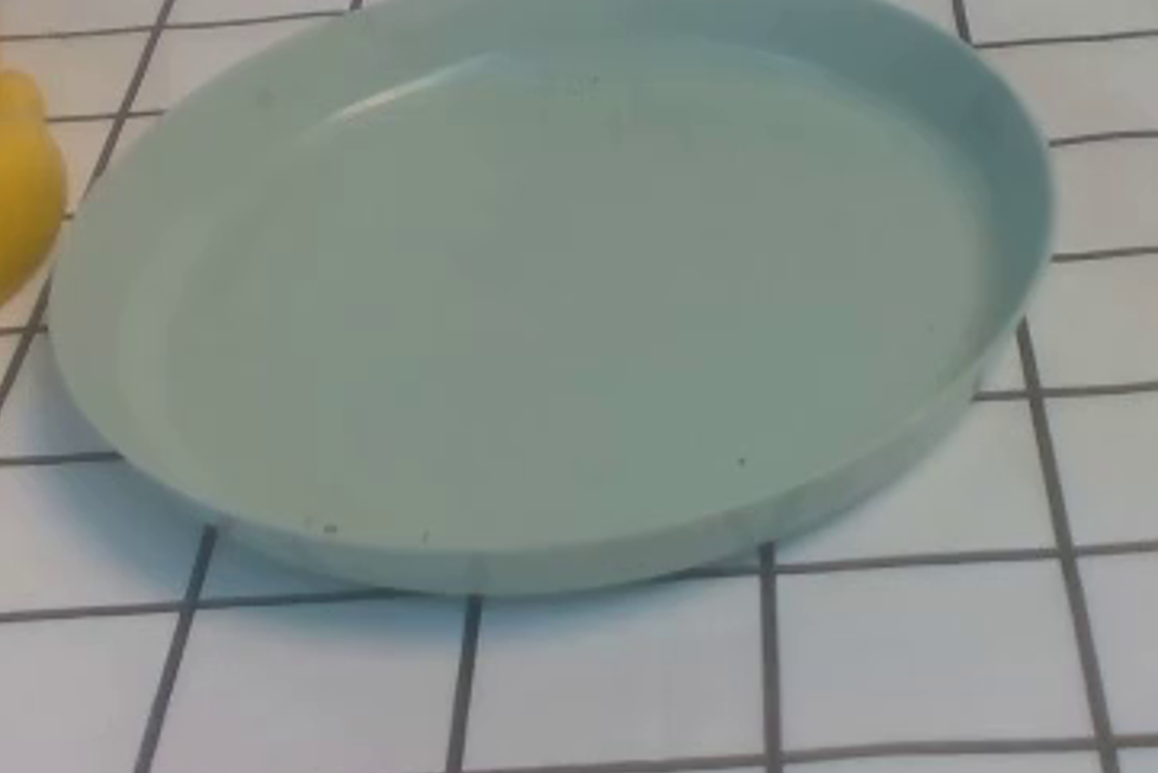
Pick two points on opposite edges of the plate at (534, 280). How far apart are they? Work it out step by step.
Physical span ≈ 18.7 cm
Opposite edges: (57, 351), (1048, 209)
Span in the image = √((1048 − 57)² + (351 − 209)²) = 1001 px
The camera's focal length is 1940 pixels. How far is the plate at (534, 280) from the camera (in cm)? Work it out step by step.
Depth = focal length × physical span / span in the image = 1940 × 18.7 / 1001 = 36.2 cm
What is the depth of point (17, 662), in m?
0.323
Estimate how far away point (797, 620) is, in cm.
31.3
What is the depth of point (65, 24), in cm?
49.9
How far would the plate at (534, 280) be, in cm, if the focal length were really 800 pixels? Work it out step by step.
Depth = focal length × physical span / span in the image = 800 × 18.7 / 1001 = 14.9 cm
